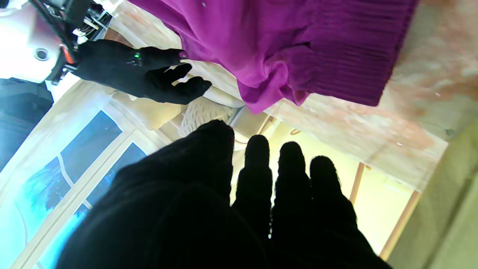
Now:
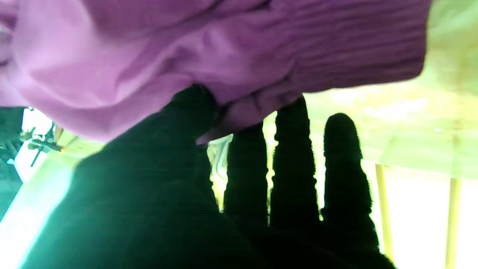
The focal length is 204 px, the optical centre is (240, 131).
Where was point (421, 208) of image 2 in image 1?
[381, 205]
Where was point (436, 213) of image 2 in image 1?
[391, 212]
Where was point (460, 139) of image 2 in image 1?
[413, 155]
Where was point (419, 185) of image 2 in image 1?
[387, 188]
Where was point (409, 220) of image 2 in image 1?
[368, 212]
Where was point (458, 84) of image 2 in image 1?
[409, 116]
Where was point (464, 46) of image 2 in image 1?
[410, 94]
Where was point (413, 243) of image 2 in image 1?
[365, 228]
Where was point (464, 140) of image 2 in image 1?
[416, 156]
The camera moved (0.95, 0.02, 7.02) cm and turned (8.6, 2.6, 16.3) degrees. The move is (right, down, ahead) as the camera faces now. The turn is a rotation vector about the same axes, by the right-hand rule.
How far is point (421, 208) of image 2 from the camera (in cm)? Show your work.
Match in image 1: (381, 205)
Lens distortion: small
Corrected for the turn = (381, 205) rotated by (-8.6, -2.6, -16.3) degrees = (394, 195)
Shift in x = 394 - 421 = -27 px
Pixels from centre = 394 - 240 = 154 px
Depth = (focal length · move right - pixels from centre · move ahead) / shift = (204 · 0.95 - 154 · 7.02) / (-27) = (193.8 - 1081.08) / (-27) = -887.28 / (-27) = 32.9 cm
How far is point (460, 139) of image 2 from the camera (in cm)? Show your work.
Match in image 1: (413, 155)
Lens distortion: small
Corrected for the turn = (413, 155) rotated by (-8.6, -2.6, -16.3) degrees = (403, 137)
Shift in x = 403 - 460 = -57 px
Pixels from centre = 403 - 240 = 163 px
Depth = (focal length · move right - pixels from centre · move ahead) / shift = (204 · 0.95 - 163 · 7.02) / (-57) = (193.8 - 1144.26) / (-57) = -950.46 / (-57) = 16.7 cm
